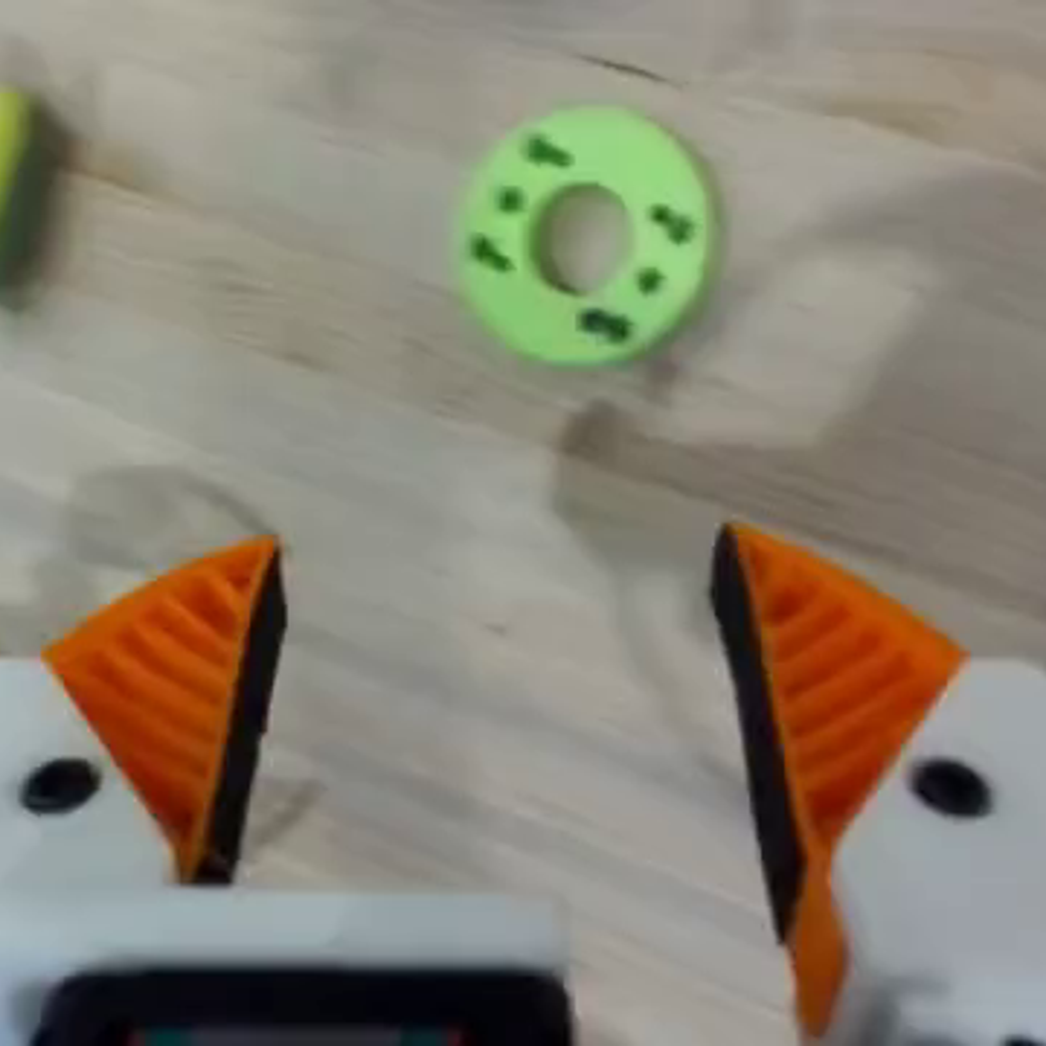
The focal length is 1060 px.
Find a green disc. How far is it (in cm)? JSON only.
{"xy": [597, 146], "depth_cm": 35.7}
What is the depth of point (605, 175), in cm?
35.8
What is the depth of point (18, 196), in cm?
43.4
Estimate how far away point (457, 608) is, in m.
0.42
